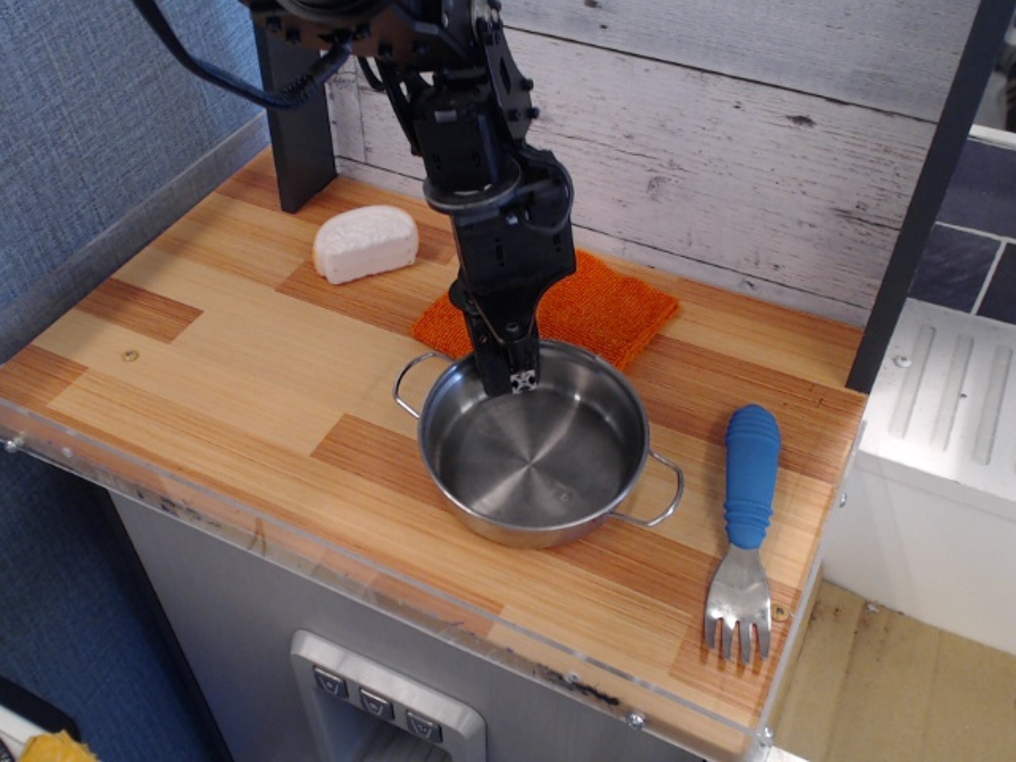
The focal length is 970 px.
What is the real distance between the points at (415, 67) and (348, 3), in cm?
7.5
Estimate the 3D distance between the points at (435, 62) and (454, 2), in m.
0.025
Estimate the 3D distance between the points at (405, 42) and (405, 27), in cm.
1.5
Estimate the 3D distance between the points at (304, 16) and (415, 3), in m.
0.038
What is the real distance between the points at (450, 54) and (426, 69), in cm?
2.0
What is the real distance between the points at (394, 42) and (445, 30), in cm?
1.7
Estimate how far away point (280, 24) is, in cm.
29.2
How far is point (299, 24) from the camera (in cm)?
29.2
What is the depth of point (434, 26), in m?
0.299
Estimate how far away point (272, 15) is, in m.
0.285
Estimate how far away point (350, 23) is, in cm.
26.8
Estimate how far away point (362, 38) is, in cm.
30.7
